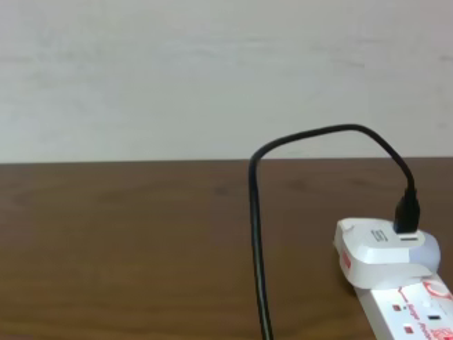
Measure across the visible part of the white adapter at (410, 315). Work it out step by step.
Real size ≈ 6.4 cm
Edges: (375, 332), (452, 296)
Apparent size = sqrt((452 - 375)^2 + (332 - 296)^2) = 85 px
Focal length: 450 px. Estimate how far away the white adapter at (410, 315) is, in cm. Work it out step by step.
Depth = focal length * real size / apparent size = 450 * 6.4 / 85 = 33.9 cm
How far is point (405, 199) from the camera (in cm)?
34.0
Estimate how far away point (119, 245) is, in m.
0.441
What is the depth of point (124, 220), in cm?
48.4
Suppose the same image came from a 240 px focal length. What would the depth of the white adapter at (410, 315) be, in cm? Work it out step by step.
Depth = focal length * real size / apparent size = 240 * 6.4 / 85 = 18.1 cm
